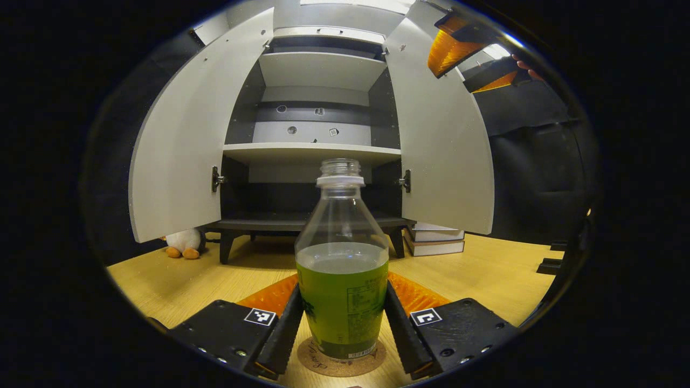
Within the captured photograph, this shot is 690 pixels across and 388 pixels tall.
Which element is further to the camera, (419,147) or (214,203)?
(419,147)

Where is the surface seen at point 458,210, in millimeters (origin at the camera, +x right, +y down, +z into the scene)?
(197, 26, 251)

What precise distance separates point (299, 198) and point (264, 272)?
0.337m

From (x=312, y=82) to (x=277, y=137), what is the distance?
1.056 feet

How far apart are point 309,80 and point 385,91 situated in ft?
1.079

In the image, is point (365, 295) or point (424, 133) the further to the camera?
point (424, 133)

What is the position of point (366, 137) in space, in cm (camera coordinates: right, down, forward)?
(9.0, -28.1, 66.8)

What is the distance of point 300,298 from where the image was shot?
0.107 meters

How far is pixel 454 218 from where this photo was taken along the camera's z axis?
0.858ft

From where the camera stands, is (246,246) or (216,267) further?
(246,246)

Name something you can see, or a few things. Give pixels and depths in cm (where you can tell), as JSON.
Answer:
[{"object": "bench", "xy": [485, 275]}, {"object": "coaster", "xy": [341, 364]}, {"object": "cabinet", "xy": [318, 145], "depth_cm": 37.1}, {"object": "bottle", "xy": [342, 269], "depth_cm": 9.0}]

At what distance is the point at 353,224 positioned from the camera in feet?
0.341

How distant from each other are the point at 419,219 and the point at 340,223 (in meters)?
0.310

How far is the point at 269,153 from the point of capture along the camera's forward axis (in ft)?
1.282

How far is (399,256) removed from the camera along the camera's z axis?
0.447 metres

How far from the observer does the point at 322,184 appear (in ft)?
0.365

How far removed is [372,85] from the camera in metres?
0.595

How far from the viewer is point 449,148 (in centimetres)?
26.3
